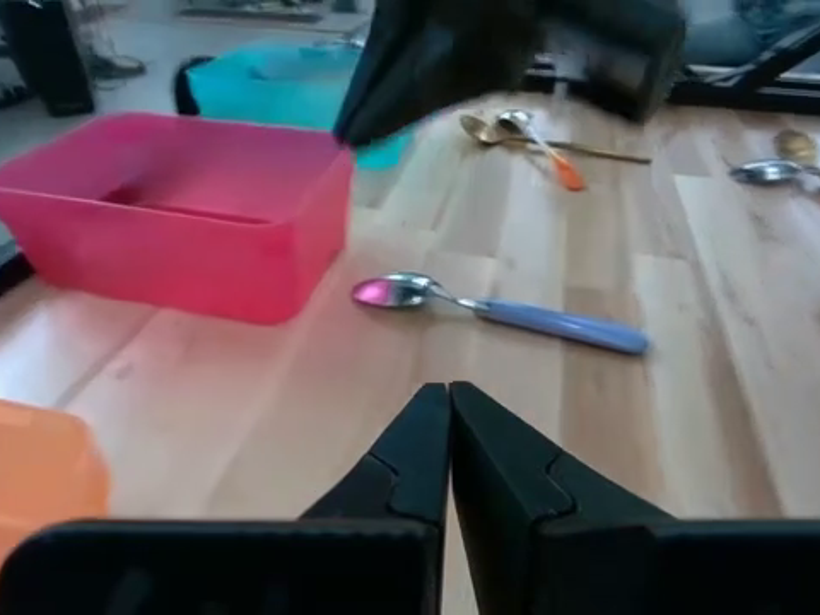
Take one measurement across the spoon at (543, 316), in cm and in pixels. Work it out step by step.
Real size ≈ 16.0 cm
Edges: (361, 283), (646, 336)
Apparent size = √((646 - 361)² + (336 - 283)²) = 290 px
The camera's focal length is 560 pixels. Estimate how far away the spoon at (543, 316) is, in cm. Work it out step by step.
Distance from the camera = focal length × real size / apparent size = 560 × 16.0 / 290 = 30.9 cm
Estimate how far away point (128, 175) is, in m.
0.396
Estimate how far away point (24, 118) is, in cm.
295.6
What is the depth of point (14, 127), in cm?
286.7
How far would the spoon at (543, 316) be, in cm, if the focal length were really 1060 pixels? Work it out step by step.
Distance from the camera = focal length × real size / apparent size = 1060 × 16.0 / 290 = 58.5 cm
